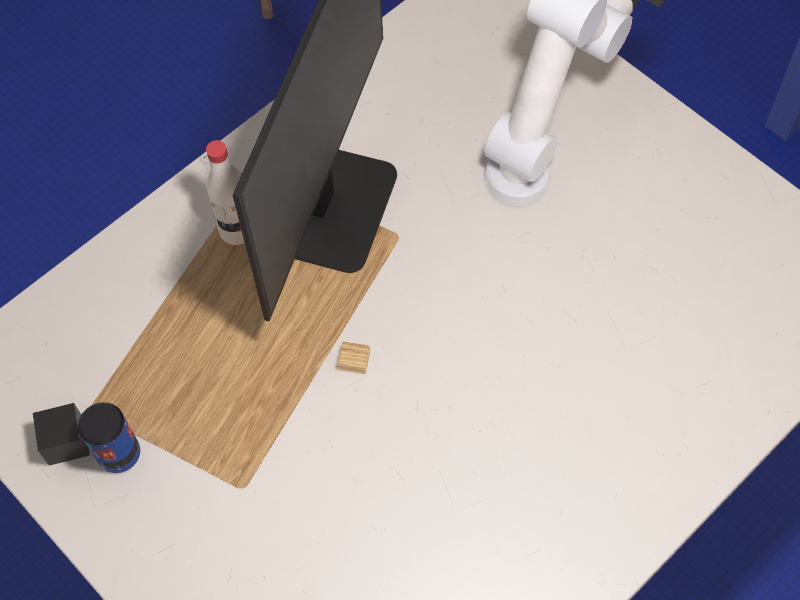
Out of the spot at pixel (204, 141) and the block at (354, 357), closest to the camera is the block at (354, 357).
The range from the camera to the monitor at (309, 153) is 1.85 m.
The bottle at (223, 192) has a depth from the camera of 1.94 m.
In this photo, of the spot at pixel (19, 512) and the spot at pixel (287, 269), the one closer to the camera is the spot at pixel (287, 269).
